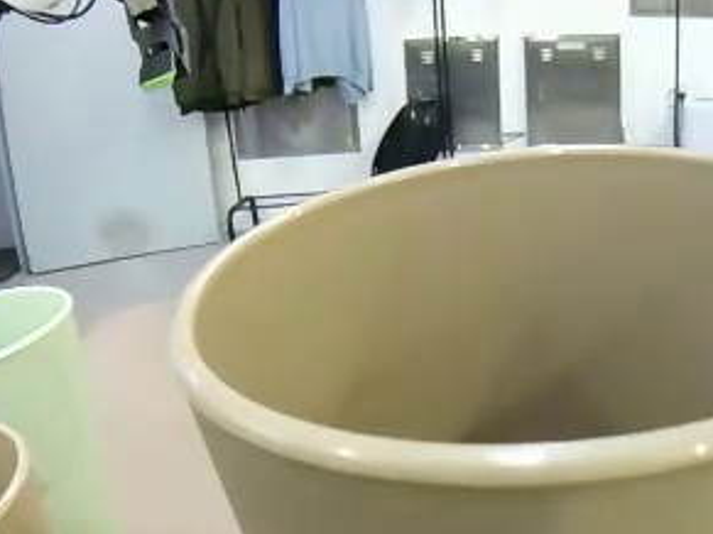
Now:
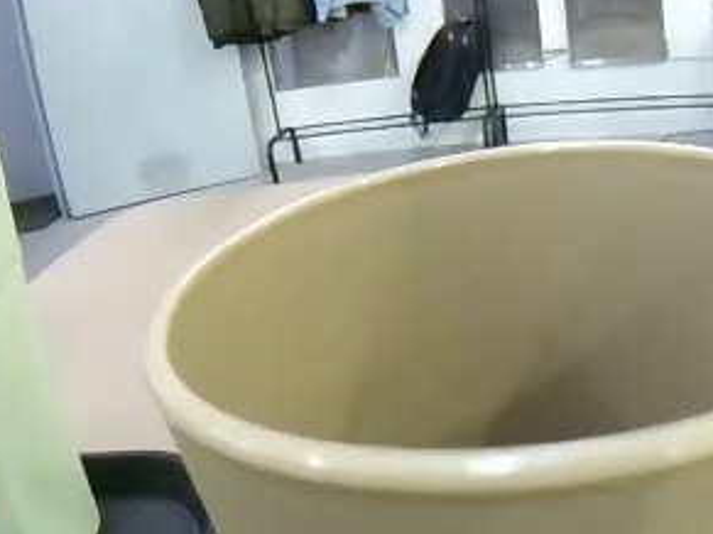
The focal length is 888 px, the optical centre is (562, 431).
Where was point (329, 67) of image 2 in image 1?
[292, 139]
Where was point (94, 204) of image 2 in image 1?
[54, 261]
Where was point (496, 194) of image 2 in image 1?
moved
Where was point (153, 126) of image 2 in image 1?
[116, 187]
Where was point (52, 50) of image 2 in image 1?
[21, 104]
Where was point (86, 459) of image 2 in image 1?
out of view
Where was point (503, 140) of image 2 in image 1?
hidden
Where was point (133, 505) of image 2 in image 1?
out of view
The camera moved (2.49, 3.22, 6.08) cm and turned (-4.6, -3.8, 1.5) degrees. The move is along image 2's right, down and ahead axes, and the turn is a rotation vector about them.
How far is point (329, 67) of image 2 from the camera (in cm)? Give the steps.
Match in image 1: (292, 139)
Lens distortion: too large to triangulate
Depth: about 370.6 cm
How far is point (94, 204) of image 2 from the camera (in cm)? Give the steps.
Match in image 1: (54, 261)
Lens distortion: too large to triangulate
Depth: about 390.9 cm
